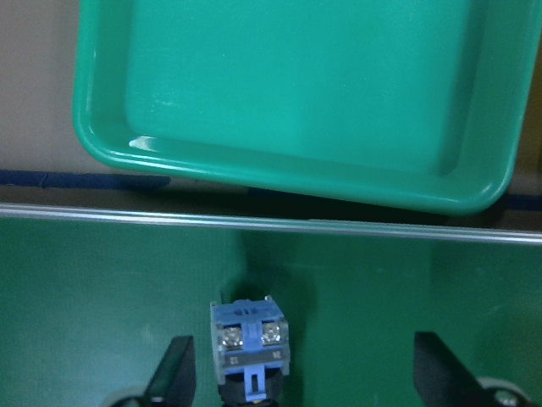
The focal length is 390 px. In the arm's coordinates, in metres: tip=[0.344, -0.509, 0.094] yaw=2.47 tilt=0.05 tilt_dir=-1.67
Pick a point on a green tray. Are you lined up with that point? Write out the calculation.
Green tray: at (388, 102)
Spot straight below the gripper: (298, 317)
Error right in the picture ≈ 0.059 m
Error up in the picture ≈ 0.112 m
Picture right, in the arm's axes = (cos(yaw), sin(yaw)) = (cos(2.47), sin(2.47)) = (-0.783, 0.622)
Picture up, in the arm's axes = (-sin(yaw), cos(yaw)) = (-0.622, -0.783)
Move = error right × picture right + error up × picture up = 0.059 × (-0.783, 0.622) + 0.112 × (-0.622, -0.783) = (-0.116, -0.051) m
Target = tip + move = (0.344, -0.509) + (-0.116, -0.051) = (0.228, -0.560) m
Distance to move = √((-0.116)² + (-0.051)²) = 0.127 m
Lined up (within 0.02 m)? 0.127 ≥ 0.02, so no
